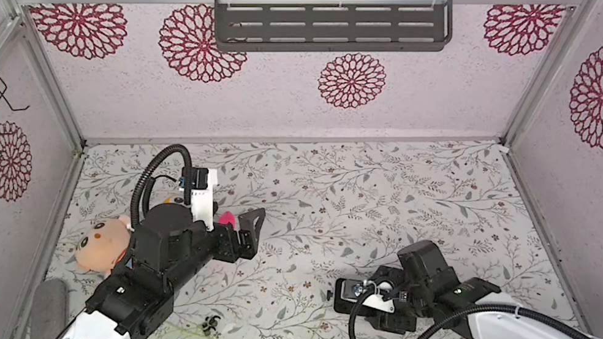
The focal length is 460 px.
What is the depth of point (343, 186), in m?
1.15
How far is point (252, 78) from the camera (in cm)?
113.1
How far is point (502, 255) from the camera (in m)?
1.01
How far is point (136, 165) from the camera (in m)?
1.19
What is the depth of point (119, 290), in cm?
55.0
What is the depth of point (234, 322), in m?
0.92
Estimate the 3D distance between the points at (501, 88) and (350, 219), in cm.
52.2
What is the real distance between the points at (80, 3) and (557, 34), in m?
1.05
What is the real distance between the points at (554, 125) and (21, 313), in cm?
128.7
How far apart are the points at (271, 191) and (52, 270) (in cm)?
52.4
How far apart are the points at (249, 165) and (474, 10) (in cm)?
63.3
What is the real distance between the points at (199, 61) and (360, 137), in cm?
48.8
